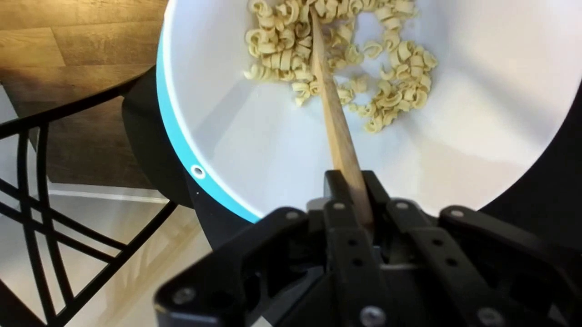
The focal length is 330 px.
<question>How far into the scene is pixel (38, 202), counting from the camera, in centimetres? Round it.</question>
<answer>78 cm</answer>
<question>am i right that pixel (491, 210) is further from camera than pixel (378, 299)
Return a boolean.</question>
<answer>true</answer>
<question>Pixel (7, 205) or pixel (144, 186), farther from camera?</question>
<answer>pixel (144, 186)</answer>
